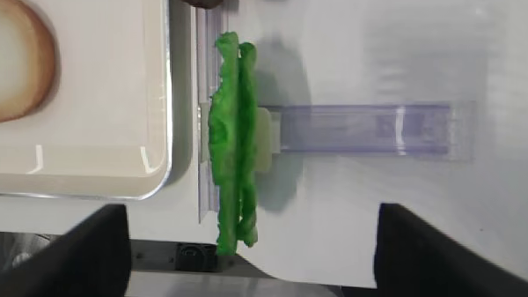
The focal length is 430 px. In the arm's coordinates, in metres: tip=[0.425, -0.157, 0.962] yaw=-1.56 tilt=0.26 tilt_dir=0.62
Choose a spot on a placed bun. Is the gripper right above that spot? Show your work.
Placed bun: pixel (11, 42)
Going straight down, the gripper lands at: (290, 136)
Error right in the image ~ -0.195 m
Error up in the image ~ 0.063 m
Image right, in the arm's axes = (cos(yaw), sin(yaw)) = (cos(-1.56), sin(-1.56)) = (0.011, -1.000)
Image up, in the arm's axes = (-sin(yaw), cos(yaw)) = (1.000, 0.011)
Move = error right * image right + error up * image up = -0.195 * (0.011, -1.000) + 0.063 * (1.000, 0.011) = (0.061, 0.196) m
New position = tip + move = (0.425, -0.157) + (0.061, 0.196) = (0.486, 0.039) m
Distance to move = sqrt(0.061**2 + 0.196**2) = 0.205 m
Lined up (within 0.02 m)? 0.205 >= 0.02, so no
